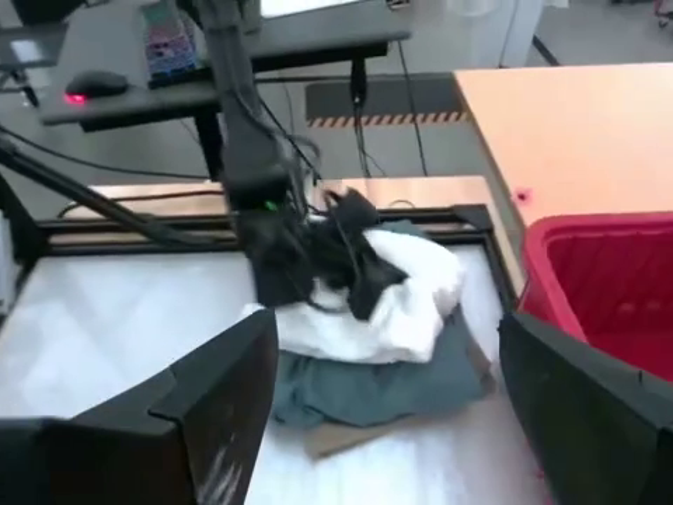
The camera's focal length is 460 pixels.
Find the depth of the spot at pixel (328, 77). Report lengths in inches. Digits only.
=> 105.3
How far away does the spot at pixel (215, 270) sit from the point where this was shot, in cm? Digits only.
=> 71.1
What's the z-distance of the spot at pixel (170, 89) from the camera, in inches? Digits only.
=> 36.5
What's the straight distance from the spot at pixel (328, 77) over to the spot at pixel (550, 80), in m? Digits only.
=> 1.806
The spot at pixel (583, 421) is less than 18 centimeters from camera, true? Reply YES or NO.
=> YES.
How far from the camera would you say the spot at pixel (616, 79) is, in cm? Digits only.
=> 107.8
